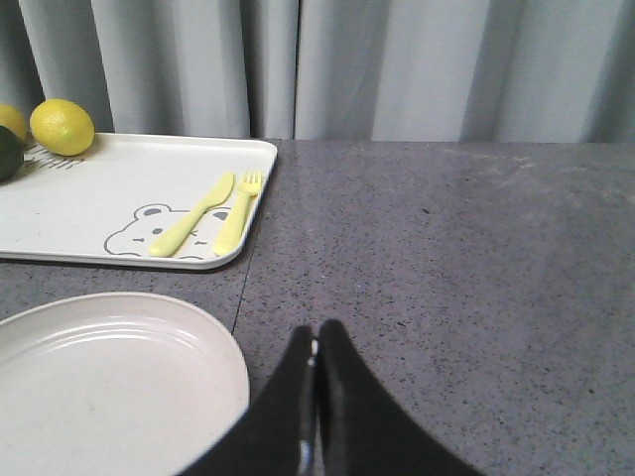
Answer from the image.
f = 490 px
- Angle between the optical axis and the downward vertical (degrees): 57
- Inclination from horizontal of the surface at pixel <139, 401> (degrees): 1
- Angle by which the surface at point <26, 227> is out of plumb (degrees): 89
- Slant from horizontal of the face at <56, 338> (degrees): 40
